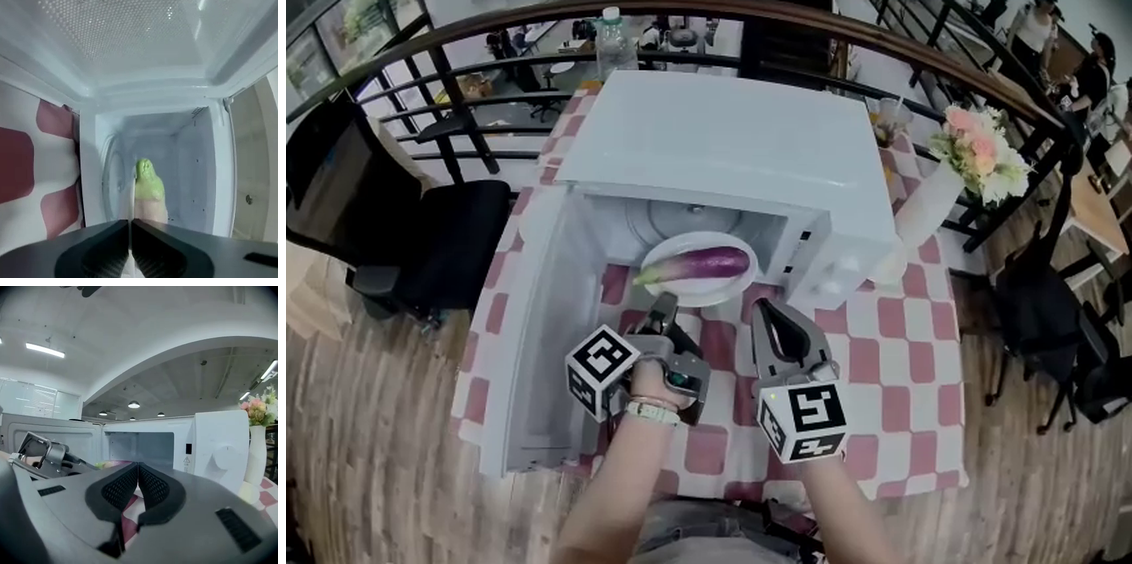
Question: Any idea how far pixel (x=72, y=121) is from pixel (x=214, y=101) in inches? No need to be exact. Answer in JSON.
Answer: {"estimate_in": 9}

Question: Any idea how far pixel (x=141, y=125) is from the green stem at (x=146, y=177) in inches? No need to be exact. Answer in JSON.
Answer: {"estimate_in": 10}

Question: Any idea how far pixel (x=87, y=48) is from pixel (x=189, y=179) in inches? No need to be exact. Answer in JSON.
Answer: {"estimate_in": 14}

